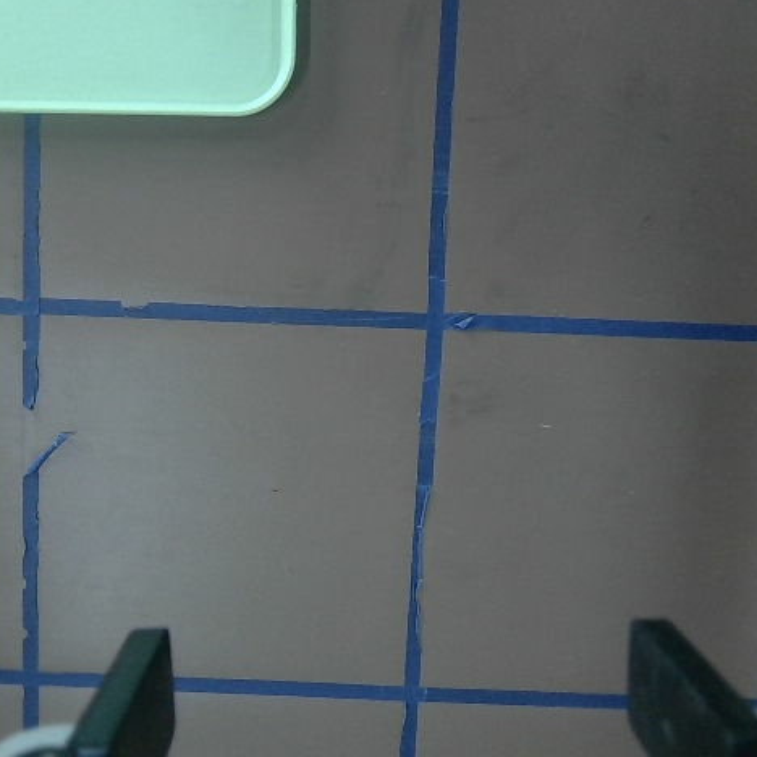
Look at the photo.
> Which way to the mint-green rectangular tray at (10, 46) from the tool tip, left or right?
Going by the photo, left.
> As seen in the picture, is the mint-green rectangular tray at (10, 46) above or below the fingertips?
In the picture, the mint-green rectangular tray at (10, 46) is above the fingertips.
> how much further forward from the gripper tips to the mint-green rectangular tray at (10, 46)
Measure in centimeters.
About 29.6 cm, forward only.
